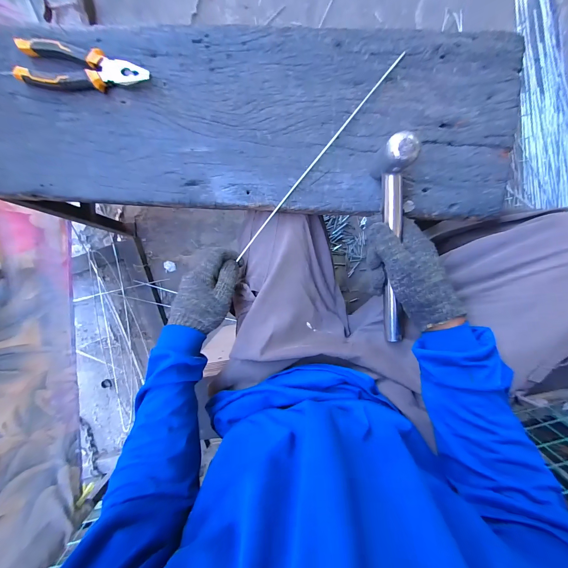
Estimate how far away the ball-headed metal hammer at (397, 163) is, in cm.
34.6
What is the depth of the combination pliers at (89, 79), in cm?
38.1
